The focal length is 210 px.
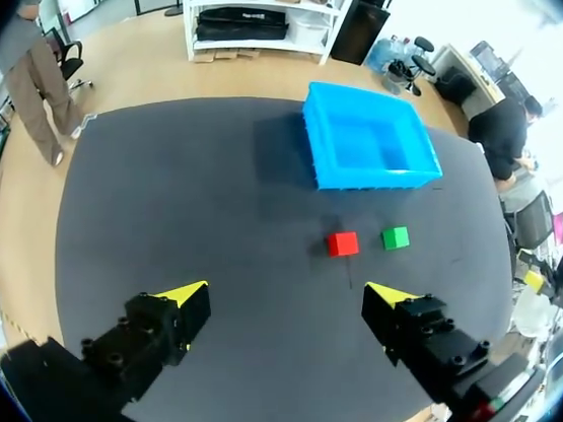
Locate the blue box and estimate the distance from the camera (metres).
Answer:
(372,178), 0.281 metres

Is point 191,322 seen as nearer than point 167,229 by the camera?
Yes

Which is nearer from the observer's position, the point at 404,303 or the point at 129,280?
the point at 404,303

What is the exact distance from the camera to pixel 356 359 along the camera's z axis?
0.248 meters

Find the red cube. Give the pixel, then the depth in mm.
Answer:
(343, 243), 267 mm

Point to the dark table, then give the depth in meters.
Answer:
(205, 213), 0.277 meters

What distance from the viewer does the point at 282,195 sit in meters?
0.303

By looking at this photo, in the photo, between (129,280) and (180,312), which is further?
(129,280)

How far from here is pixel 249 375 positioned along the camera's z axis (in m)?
0.220

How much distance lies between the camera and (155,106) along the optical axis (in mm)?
311

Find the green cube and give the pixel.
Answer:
(395, 237)

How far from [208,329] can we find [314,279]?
15.6 centimetres

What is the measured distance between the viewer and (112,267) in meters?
0.221

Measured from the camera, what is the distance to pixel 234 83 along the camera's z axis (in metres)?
1.268

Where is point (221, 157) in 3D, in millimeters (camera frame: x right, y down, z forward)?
(-90, -80, 305)

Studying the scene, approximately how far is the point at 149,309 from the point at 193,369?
8.97 inches

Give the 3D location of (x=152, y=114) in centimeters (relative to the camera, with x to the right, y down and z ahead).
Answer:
(-23.0, -17.1, 30.1)

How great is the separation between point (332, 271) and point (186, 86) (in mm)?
1518

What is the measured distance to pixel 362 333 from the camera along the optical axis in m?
0.262

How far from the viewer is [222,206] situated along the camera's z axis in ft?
0.931

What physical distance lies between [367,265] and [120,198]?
38.3cm
